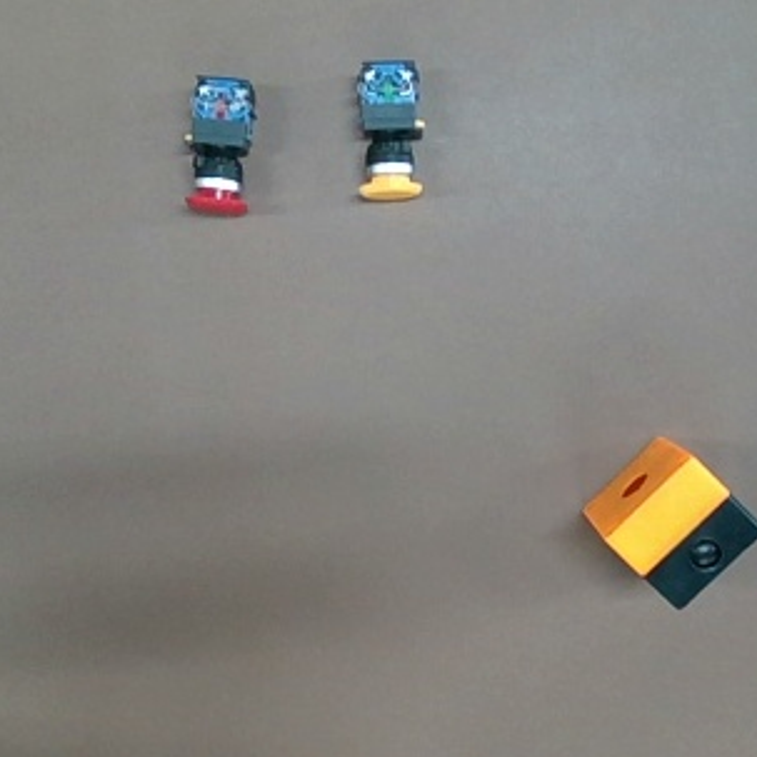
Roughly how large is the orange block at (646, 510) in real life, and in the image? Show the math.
Actual span ≈ 7.1 cm
Opposite edges: (611, 546), (698, 459)
Span in the image = √((698 - 611)² + (546 - 459)²) = 123 px
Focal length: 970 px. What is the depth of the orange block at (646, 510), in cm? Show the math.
Distance from the camera = focal length × actual span / span in the image = 970 × 7.1 / 123 = 56.0 cm
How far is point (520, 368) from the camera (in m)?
0.631
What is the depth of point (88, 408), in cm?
64.1
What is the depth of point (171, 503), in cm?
65.1
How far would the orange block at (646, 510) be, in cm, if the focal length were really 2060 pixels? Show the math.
Distance from the camera = focal length × actual span / span in the image = 2060 × 7.1 / 123 = 118.9 cm
